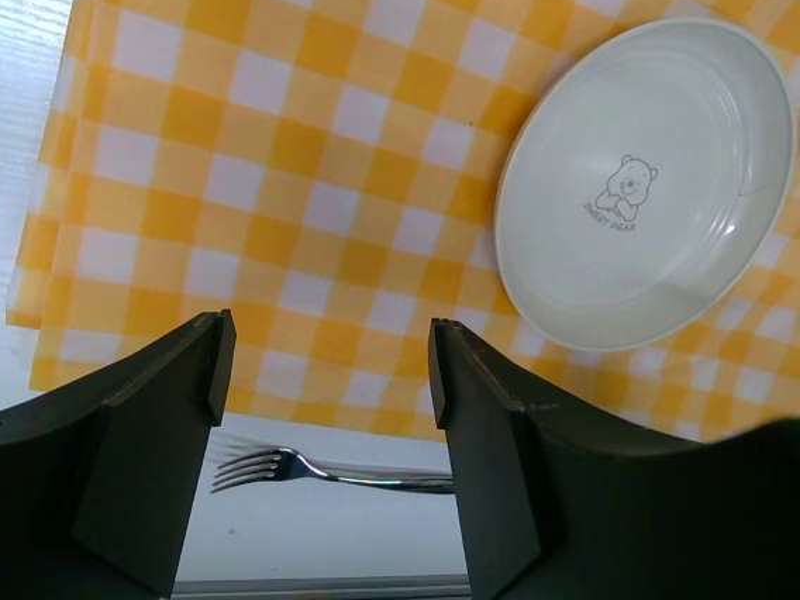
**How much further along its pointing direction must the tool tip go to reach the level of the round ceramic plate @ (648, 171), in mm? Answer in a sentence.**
Moving straight along its axis, the tool tip reaches the level of the round ceramic plate @ (648, 171) after 177 millimetres.

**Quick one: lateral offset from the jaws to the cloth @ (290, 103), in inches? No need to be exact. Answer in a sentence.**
Seen from the wrist camera, the cloth @ (290, 103) is offset from the fingertips by 1 inch left.

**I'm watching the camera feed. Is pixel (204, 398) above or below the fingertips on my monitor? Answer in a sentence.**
In the picture, pixel (204, 398) is below the fingertips.

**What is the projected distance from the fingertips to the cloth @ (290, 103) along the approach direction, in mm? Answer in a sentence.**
The cloth @ (290, 103) lies ahead of the gripper tips, along the gripper axis, by 151 millimetres.

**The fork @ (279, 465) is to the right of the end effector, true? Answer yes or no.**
No

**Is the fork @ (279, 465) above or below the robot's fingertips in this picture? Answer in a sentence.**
In the picture, the fork @ (279, 465) is below the robot's fingertips.

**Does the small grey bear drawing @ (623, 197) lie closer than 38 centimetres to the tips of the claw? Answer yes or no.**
Yes

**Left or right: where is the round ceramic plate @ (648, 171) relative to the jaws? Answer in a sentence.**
For alignment with the round ceramic plate @ (648, 171), the direction of travel is right.

